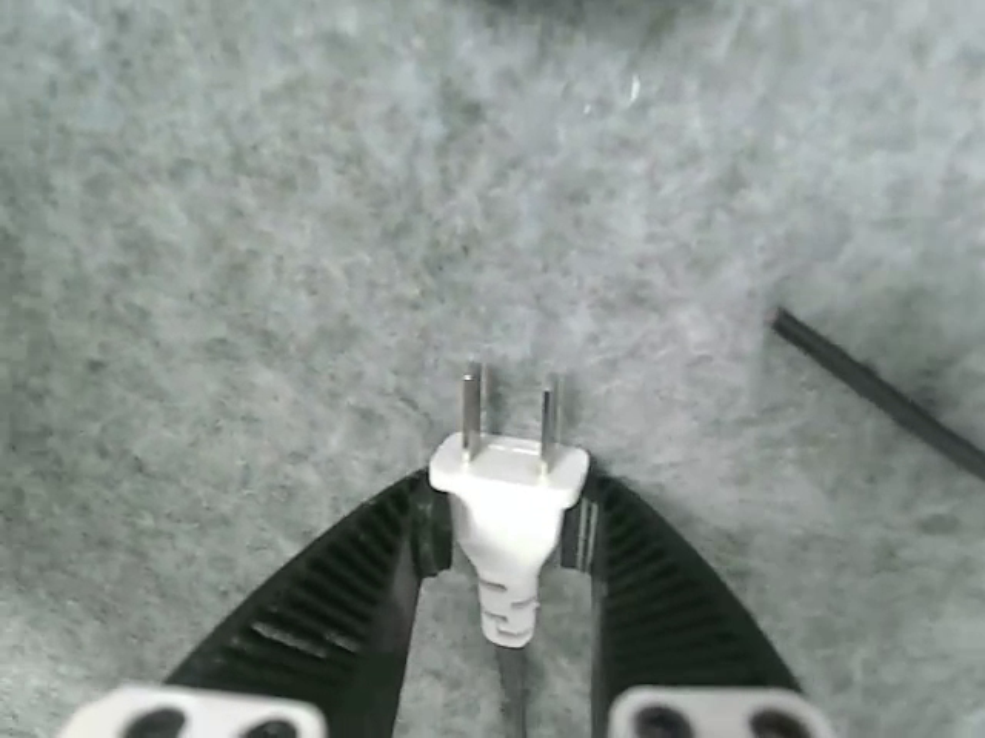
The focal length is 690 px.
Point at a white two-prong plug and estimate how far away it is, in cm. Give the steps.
Pixel: (511, 485)
Edge pixels: (429, 478), (560, 523)
Apparent size = sqrt((560 - 429)^2 + (523 - 478)^2) = 139 px
Physical size ≈ 2.3 cm
Depth = focal length * physical size / apparent size = 690 * 2.3 / 139 = 11.4 cm
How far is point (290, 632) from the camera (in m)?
0.091
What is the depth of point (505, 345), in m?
0.119
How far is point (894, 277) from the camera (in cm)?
10.1
